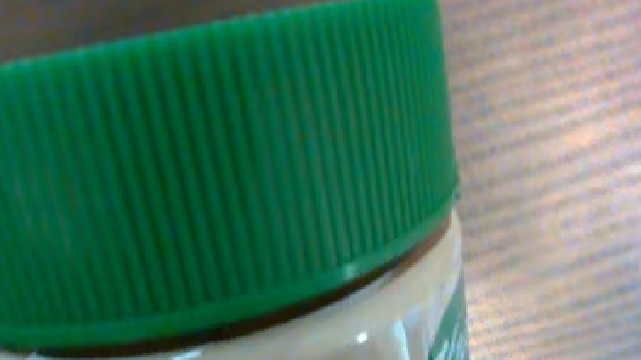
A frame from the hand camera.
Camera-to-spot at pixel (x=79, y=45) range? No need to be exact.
9 centimetres
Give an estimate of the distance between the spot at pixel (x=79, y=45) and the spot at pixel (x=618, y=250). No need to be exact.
12 centimetres
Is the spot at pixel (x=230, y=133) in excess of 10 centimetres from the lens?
Nope
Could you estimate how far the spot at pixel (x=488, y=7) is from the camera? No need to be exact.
11 centimetres
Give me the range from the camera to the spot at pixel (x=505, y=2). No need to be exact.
11 centimetres
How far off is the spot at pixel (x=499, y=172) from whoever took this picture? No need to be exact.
12 centimetres
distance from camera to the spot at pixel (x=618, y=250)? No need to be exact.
14 centimetres
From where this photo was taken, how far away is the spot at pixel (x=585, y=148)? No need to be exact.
13 centimetres
